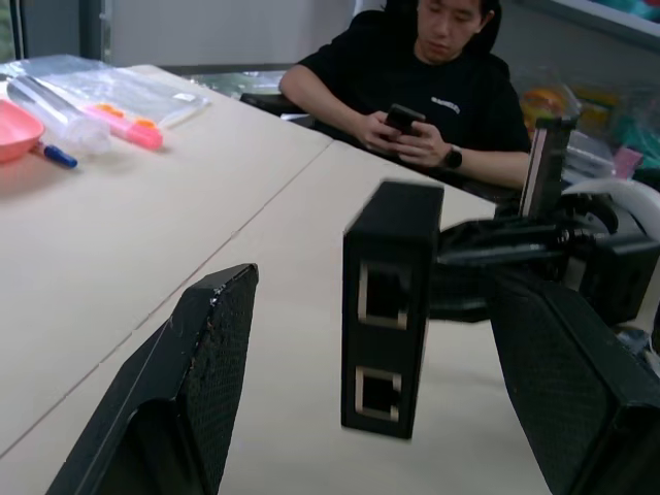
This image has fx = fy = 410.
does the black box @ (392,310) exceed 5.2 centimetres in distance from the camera Yes.
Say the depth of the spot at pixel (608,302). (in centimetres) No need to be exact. Close to 13 centimetres.
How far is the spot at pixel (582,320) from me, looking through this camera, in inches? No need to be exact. About 3 inches.
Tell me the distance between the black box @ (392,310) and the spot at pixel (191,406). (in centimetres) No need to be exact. Approximately 5 centimetres.
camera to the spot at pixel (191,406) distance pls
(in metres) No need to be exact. Approximately 0.06 metres.
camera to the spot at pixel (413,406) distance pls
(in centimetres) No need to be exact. I'd say 11 centimetres.
